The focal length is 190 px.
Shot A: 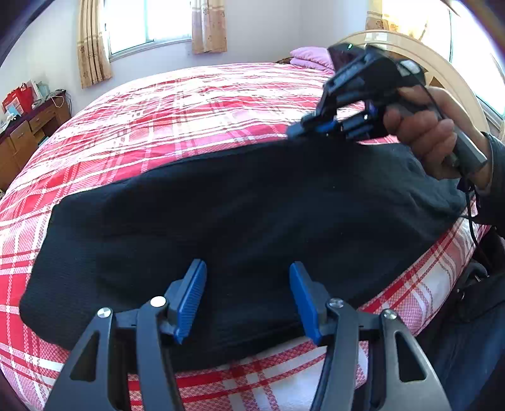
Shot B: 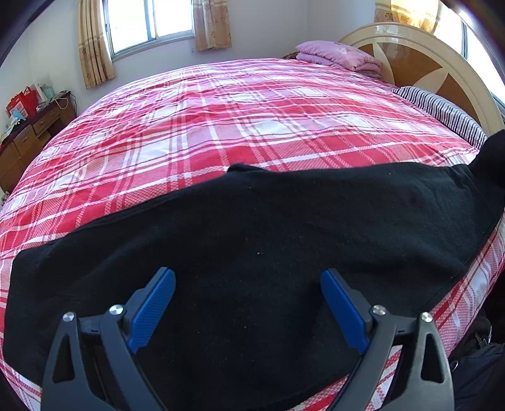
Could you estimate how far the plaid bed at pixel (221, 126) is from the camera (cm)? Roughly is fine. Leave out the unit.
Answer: 25
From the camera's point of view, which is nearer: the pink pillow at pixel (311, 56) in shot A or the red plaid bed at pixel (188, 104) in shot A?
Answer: red plaid bed
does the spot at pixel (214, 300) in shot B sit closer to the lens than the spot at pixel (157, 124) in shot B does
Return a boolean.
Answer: true
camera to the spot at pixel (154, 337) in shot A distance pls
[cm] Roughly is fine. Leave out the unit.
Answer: 5
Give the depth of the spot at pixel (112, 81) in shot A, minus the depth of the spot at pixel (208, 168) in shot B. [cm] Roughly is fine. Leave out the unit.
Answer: 114
